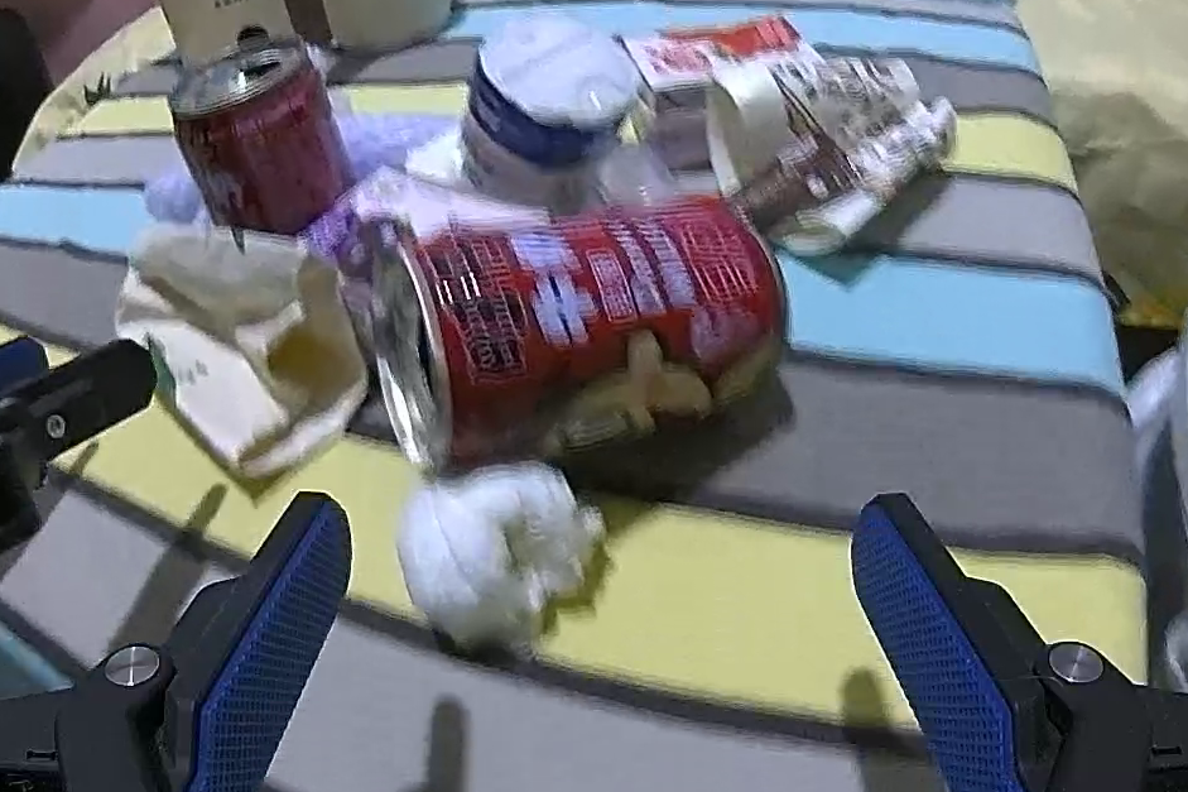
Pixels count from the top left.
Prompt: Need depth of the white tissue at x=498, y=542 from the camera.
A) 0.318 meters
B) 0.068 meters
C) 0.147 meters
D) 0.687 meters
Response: C

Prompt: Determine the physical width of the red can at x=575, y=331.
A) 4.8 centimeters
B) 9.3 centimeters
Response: A

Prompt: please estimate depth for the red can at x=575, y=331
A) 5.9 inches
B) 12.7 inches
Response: A

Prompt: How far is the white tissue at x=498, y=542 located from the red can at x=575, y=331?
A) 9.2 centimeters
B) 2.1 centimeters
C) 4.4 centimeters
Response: C

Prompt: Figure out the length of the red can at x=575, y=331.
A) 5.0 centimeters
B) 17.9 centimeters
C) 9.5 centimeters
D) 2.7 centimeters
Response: C

